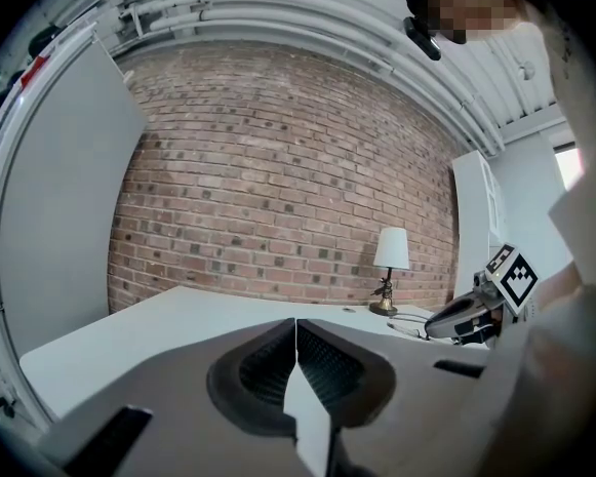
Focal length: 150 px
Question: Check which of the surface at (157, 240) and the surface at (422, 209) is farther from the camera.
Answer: The surface at (422, 209).

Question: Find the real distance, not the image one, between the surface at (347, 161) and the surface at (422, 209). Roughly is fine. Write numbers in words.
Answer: Sixty centimetres.

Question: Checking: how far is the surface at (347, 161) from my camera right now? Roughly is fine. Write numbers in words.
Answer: Seventy-four centimetres.

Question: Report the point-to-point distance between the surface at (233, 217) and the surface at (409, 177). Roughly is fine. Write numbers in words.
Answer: One hundred six centimetres.

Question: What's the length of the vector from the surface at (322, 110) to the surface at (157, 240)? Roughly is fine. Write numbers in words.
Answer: One hundred six centimetres.

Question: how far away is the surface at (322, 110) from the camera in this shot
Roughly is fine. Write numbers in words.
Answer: Seventy-three centimetres.

